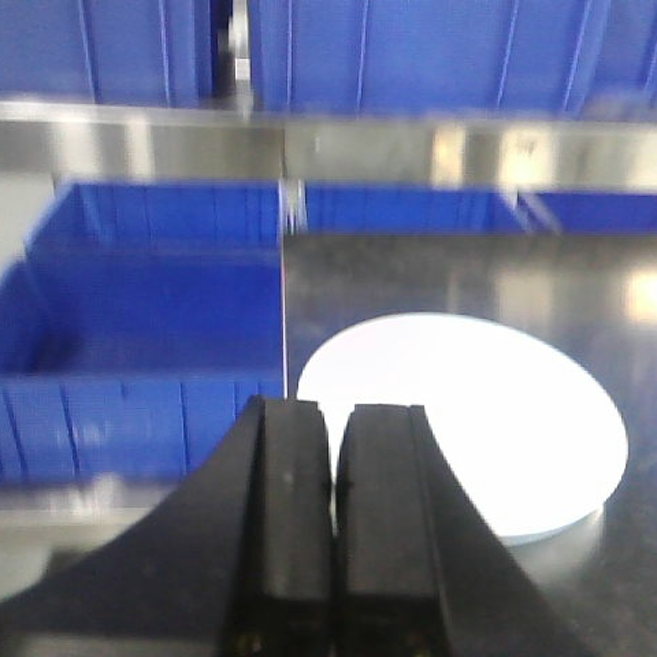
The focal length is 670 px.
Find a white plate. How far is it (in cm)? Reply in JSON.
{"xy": [529, 431], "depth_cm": 39.6}
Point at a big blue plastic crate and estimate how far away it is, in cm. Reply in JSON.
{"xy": [342, 55], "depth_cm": 60.0}
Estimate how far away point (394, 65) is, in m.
0.606
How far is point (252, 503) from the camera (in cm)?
8.6
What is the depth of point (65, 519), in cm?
83.3
